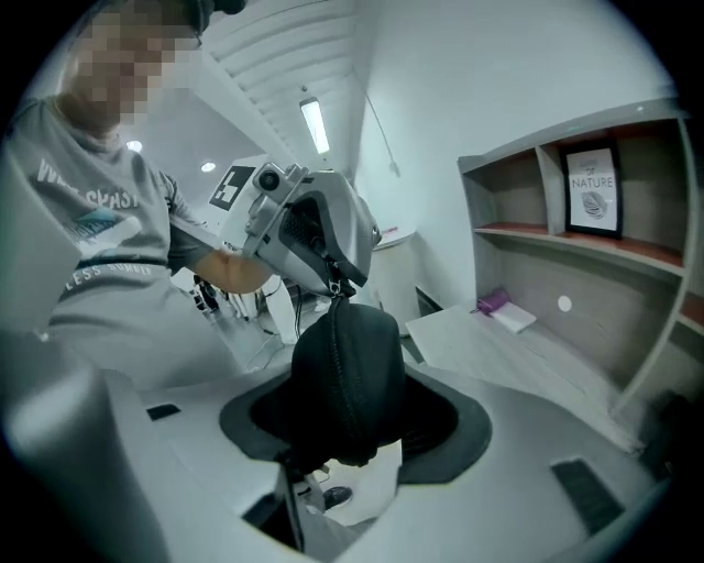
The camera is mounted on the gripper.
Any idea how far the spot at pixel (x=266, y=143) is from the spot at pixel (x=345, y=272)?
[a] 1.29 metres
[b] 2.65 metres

[b] 2.65 metres

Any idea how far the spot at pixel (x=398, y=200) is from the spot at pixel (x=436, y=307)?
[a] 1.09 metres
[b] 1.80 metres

[a] 1.09 metres

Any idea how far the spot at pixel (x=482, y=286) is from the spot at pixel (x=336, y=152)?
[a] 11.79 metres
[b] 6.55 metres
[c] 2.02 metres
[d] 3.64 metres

[d] 3.64 metres

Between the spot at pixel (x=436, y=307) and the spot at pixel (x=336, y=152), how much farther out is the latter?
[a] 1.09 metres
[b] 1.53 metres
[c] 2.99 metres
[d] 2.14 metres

[b] 1.53 metres

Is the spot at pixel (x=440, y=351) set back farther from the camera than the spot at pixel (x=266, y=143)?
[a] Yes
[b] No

[b] No

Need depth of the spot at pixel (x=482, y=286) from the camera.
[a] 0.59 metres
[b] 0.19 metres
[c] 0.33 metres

[a] 0.59 metres

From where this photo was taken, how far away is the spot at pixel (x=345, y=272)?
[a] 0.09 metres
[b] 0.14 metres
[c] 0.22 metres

[a] 0.09 metres

